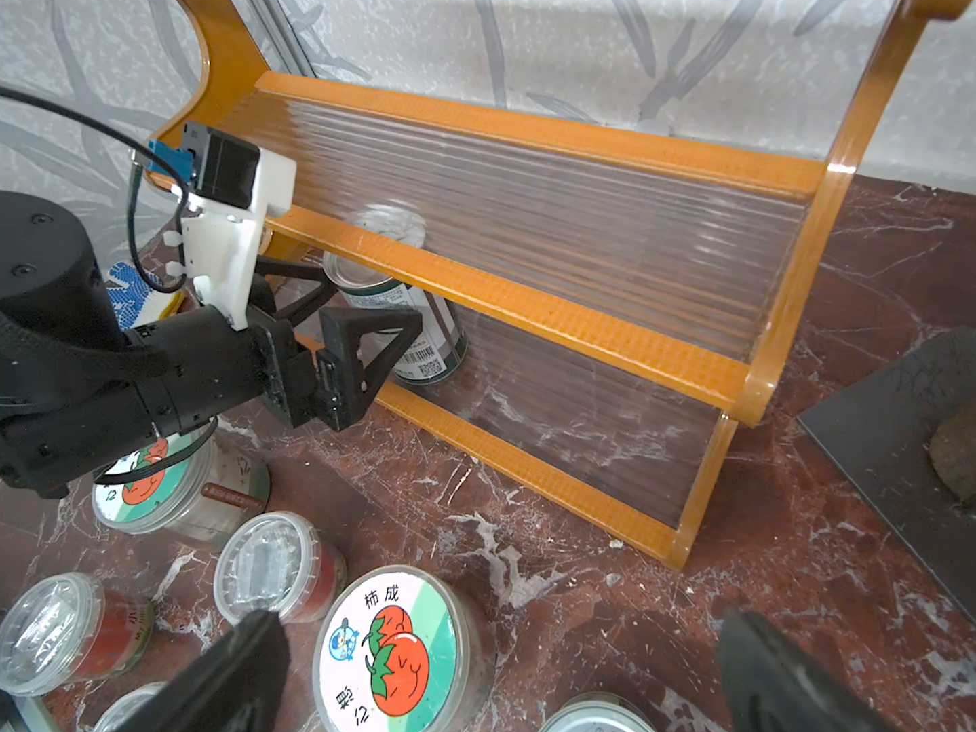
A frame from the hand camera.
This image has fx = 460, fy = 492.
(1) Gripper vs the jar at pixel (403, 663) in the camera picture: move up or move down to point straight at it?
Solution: It has to go down to point at the jar at pixel (403, 663).
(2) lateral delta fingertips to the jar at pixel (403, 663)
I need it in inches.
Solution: Just about 2.0in left.
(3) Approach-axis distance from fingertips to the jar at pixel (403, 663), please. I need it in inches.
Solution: The jar at pixel (403, 663): 3.4in.
